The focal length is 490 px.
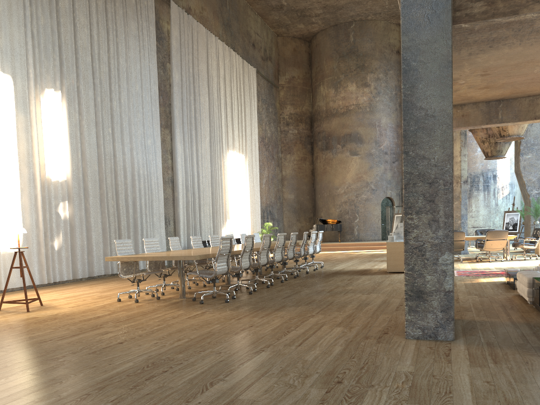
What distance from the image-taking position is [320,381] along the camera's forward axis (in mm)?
3374

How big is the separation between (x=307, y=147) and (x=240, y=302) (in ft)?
70.9

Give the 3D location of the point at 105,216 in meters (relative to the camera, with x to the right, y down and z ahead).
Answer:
(-4.26, 0.36, 12.79)

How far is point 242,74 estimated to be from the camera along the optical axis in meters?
22.6

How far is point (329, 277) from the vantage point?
35.6 ft

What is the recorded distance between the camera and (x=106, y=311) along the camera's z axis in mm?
6988

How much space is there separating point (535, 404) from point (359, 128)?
24.0 metres

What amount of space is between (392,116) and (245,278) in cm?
1785

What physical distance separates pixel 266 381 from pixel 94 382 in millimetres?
1299

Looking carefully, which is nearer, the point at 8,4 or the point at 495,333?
the point at 495,333

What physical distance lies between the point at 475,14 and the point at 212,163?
46.9 ft

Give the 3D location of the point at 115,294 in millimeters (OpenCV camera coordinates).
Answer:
(-2865, 1703, 8979)

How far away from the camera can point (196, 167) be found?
17.9m

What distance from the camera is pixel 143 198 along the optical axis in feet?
47.9

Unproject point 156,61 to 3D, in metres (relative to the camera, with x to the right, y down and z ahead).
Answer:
(-3.52, -4.31, 15.86)

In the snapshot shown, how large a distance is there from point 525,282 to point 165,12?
1439cm

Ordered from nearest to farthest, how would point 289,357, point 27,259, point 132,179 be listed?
point 289,357 → point 27,259 → point 132,179

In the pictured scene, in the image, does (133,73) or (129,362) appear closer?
(129,362)

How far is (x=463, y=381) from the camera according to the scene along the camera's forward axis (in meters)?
3.28

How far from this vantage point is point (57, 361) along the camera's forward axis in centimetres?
420

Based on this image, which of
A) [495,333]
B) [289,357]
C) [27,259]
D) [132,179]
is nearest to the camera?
[289,357]

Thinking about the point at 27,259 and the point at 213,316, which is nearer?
the point at 213,316

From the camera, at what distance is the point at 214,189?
19.0m
